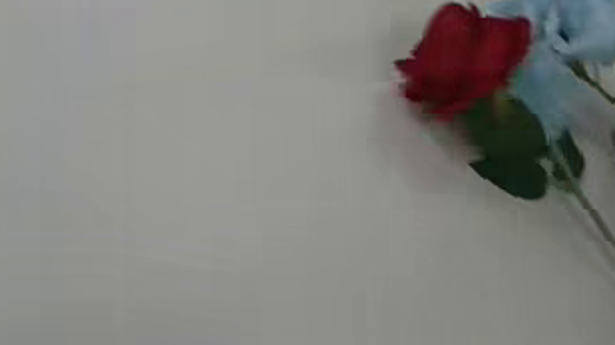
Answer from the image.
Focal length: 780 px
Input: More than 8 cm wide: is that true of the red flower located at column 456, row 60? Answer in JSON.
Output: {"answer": false}
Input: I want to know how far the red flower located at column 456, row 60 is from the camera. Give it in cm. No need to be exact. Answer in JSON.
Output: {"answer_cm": 50}
